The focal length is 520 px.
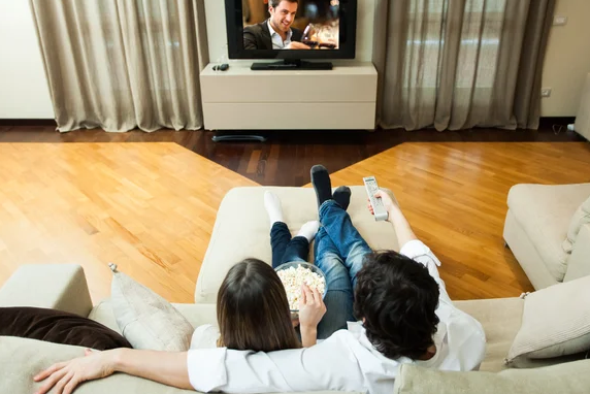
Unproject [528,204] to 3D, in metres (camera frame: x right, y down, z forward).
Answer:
(1.14, 0.04, 2.53)

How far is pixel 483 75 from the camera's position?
172 inches

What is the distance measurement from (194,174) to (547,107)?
3114 millimetres

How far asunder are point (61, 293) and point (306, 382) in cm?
97

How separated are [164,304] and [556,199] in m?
1.96

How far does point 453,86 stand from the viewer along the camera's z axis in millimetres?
4388

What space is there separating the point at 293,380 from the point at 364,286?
27cm

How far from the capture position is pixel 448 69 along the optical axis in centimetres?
427

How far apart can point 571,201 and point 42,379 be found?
239 centimetres

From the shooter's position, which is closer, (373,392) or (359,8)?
(373,392)

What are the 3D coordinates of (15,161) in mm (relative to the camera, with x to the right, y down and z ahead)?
(-2159, -276, 3977)

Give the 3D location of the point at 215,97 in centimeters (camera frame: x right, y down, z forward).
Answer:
(-65, -81, 418)

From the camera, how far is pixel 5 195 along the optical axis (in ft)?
11.4

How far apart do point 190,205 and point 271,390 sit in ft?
7.65

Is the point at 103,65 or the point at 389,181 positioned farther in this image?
the point at 103,65

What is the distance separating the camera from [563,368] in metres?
1.05

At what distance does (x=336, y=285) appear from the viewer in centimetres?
186

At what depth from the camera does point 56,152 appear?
13.6 ft

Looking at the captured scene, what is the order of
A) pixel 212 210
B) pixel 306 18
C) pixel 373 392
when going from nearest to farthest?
pixel 373 392 → pixel 212 210 → pixel 306 18

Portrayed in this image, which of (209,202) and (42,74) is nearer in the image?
(209,202)

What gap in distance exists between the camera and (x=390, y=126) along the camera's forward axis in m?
4.56

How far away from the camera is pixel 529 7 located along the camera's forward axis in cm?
411

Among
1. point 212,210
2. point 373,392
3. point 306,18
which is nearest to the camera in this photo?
point 373,392
